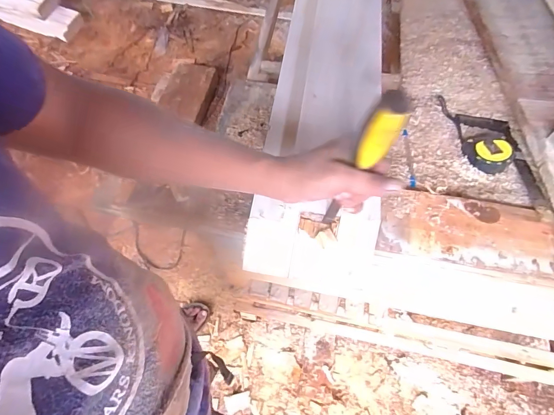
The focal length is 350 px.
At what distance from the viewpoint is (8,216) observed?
0.190 m

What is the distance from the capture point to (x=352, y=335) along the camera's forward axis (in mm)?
1021

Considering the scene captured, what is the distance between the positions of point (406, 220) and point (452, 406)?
924 millimetres

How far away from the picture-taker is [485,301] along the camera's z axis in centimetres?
60.4

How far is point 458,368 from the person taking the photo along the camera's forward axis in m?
1.220

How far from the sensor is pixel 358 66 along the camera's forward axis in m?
0.619

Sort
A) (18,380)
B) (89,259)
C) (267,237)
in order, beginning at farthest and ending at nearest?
(267,237)
(89,259)
(18,380)

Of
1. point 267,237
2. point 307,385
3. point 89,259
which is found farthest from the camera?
point 307,385

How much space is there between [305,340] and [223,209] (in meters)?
0.818

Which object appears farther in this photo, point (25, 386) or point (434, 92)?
point (434, 92)

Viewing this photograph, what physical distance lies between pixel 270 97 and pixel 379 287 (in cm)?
42.5

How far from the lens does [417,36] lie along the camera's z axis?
830mm

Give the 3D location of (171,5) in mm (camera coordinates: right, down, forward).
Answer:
(-666, -1268, 2167)

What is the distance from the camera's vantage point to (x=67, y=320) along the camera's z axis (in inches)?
8.87

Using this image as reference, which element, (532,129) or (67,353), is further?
(532,129)

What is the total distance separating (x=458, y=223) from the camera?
55.5 cm

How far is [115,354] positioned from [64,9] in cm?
236.8

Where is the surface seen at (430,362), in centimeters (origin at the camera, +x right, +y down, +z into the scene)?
(52.2, 53.0, 122.3)

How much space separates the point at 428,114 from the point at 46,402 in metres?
0.727

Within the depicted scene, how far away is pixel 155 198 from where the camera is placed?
22.19 inches

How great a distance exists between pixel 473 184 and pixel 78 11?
91.12 inches

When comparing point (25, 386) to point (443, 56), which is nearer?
point (25, 386)

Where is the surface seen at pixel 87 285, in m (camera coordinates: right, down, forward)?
(-0.141, 0.058, 0.253)
